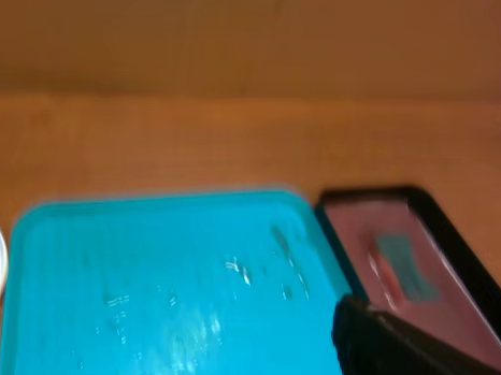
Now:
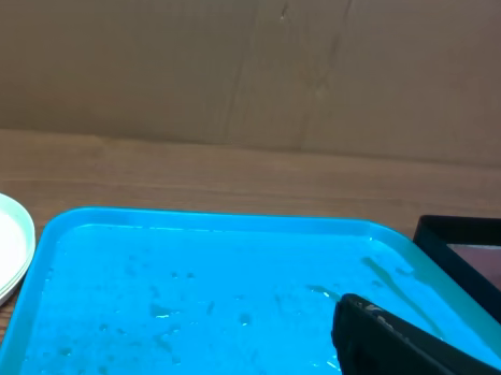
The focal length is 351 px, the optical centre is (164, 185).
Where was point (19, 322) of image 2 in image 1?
[8, 322]
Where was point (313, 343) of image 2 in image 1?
[219, 312]
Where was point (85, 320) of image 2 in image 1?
[57, 314]
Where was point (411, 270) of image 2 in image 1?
[305, 236]
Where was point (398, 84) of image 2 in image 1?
[341, 31]
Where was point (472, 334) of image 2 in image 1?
[330, 290]
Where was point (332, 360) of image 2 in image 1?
[230, 324]
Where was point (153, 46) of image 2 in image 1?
[90, 5]
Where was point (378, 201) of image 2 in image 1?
[301, 158]
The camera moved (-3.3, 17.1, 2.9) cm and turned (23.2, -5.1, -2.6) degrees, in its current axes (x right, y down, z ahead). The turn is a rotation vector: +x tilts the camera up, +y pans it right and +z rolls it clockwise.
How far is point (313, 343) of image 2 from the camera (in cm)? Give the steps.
Match in image 1: (219, 312)
Lens distortion: small
With the camera's turn undone = (219, 312) rotated by (-23.2, 5.1, 2.6) degrees = (262, 523)
Shift in y = 523 - 343 = 180 px
Pixels from centre = 523 - 185 = 338 px
Depth = (focal length * move down - pixels from centre * move ahead) / shift = (351 * 17.1 - 338 * 2.9) / 180 = (6002.1 - 980.2) / 180 = 5021.9 / 180 = 27.9 cm
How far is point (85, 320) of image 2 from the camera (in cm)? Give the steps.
Match in image 1: (57, 314)
Lens distortion: small
With the camera's turn undone = (57, 314) rotated by (-23.2, 5.1, 2.6) degrees = (55, 503)
Shift in y = 503 - 320 = 183 px
Pixels from centre = 503 - 185 = 318 px
Depth = (focal length * move down - pixels from centre * move ahead) / shift = (351 * 17.1 - 318 * 2.9) / 183 = (6002.1 - 922.2) / 183 = 5079.9 / 183 = 27.8 cm
